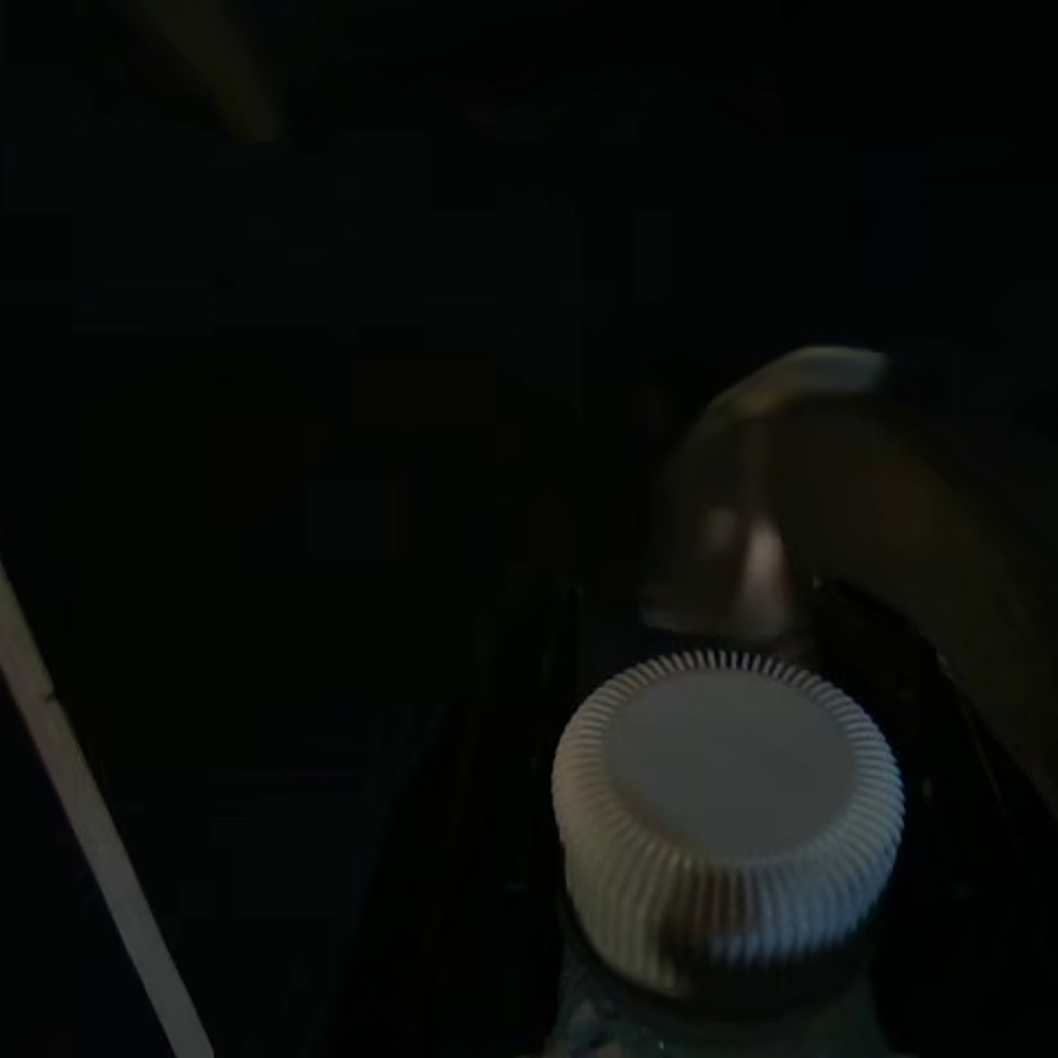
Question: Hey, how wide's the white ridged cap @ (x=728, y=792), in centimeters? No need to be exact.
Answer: 3cm

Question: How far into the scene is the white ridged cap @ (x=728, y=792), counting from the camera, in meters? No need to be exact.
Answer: 0.07m

